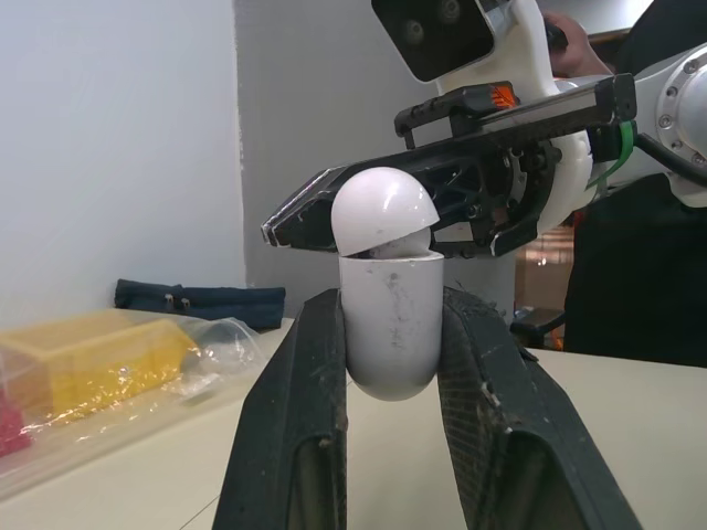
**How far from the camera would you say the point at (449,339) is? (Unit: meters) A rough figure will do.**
0.08 m

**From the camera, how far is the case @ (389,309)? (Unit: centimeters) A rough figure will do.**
8 cm

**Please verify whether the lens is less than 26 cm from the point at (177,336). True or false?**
false

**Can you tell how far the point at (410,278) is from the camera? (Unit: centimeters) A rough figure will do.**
8 cm

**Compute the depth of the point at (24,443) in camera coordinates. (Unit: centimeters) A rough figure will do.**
35 cm

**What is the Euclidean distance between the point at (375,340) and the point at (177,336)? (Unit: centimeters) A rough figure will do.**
46 cm

